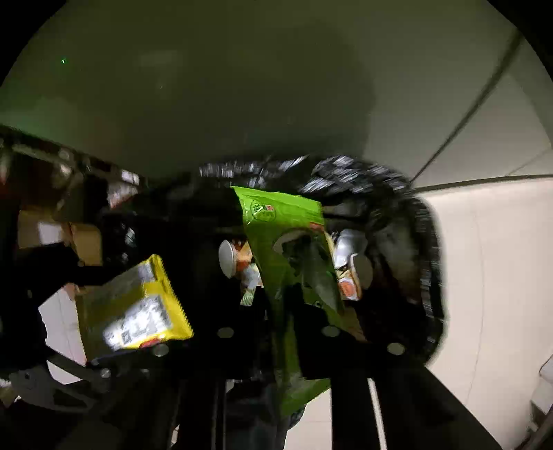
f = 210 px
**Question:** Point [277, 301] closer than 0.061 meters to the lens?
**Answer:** No

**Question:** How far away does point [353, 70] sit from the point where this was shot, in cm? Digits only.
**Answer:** 9.4

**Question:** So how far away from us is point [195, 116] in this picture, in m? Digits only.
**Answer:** 0.127

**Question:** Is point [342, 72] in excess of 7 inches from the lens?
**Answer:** No

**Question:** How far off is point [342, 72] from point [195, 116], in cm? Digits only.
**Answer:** 10.5

